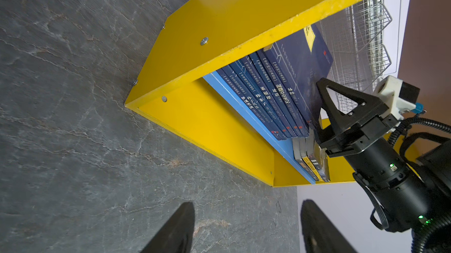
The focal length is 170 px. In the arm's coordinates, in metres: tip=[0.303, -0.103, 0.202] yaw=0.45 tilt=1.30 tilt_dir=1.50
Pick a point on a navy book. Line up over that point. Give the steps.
Navy book: at (300, 57)
Going straight down, the gripper lands at: (81, 218)
Offset right in the picture: about 0.074 m
Offset up in the picture: about 0.161 m
Picture right, in the arm's axes = (cos(yaw), sin(yaw)) = (cos(0.45), sin(0.45)) = (0.900, 0.435)
Picture up, in the arm's axes = (-sin(yaw), cos(yaw)) = (-0.435, 0.900)
Move = offset right * picture right + offset up * picture up = 0.074 * (0.900, 0.435) + 0.161 * (-0.435, 0.900) = (-0.003, 0.177) m
Goal = tip + move = (0.303, -0.103) + (-0.003, 0.177) = (0.300, 0.074) m
Length of the move = sqrt((-0.003)^2 + 0.177^2) = 0.177 m
Lined up already (within 0.02 m)? 0.177 >= 0.02, so no
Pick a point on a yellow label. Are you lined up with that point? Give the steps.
Yellow label: at (310, 35)
Going straight down, the gripper lands at: (81, 218)
Offset right in the picture: about 0.095 m
Offset up in the picture: about 0.212 m
Picture right, in the arm's axes = (cos(yaw), sin(yaw)) = (cos(0.45), sin(0.45)) = (0.900, 0.435)
Picture up, in the arm's axes = (-sin(yaw), cos(yaw)) = (-0.435, 0.900)
Move = offset right * picture right + offset up * picture up = 0.095 * (0.900, 0.435) + 0.212 * (-0.435, 0.900) = (-0.007, 0.232) m
Goal = tip + move = (0.303, -0.103) + (-0.007, 0.232) = (0.296, 0.129) m
Length of the move = sqrt((-0.007)^2 + 0.232^2) = 0.232 m
Lined up (within 0.02 m)? 0.232 >= 0.02, so no
